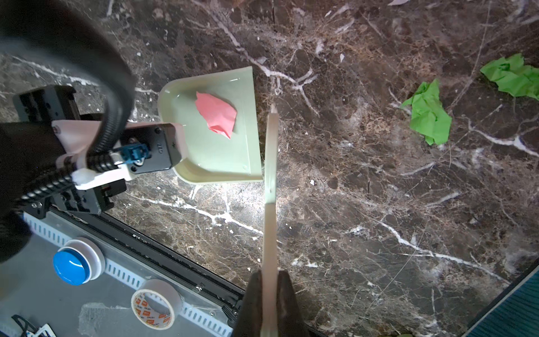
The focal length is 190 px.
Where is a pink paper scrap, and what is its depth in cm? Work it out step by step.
Location: (216, 110)
Opposite edges: (195, 105), (234, 124)
Size in pixels = √((234 − 195)² + (124 − 105)²) = 43 px
Real size ≈ 5.4 cm
Depth = focal length × real size ÷ size in pixels = 190 × 5.4 ÷ 43 = 23.9 cm
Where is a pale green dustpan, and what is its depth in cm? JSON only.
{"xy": [221, 159], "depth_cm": 27.7}
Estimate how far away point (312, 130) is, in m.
0.266
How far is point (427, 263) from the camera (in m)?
0.285
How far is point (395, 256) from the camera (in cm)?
29.0
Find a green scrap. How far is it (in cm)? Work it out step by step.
Location: (431, 120)
Opposite edges: (418, 88), (437, 144)
Size in pixels = √((437 − 418)² + (144 − 88)²) = 59 px
Real size ≈ 6.9 cm
Depth = focal length × real size ÷ size in pixels = 190 × 6.9 ÷ 59 = 22.2 cm
